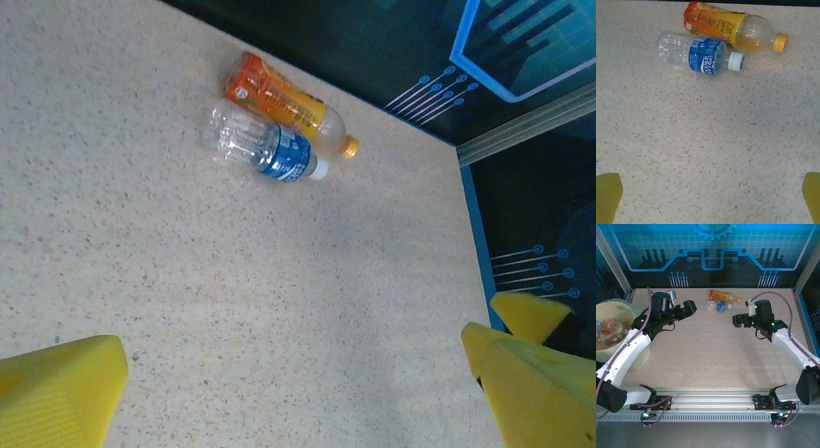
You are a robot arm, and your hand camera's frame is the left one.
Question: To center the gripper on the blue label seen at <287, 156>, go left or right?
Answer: Left, judging by the image.

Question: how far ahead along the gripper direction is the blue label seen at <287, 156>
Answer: About 34.6 cm along the axis.

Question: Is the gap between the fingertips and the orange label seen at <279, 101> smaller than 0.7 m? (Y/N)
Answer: Y.

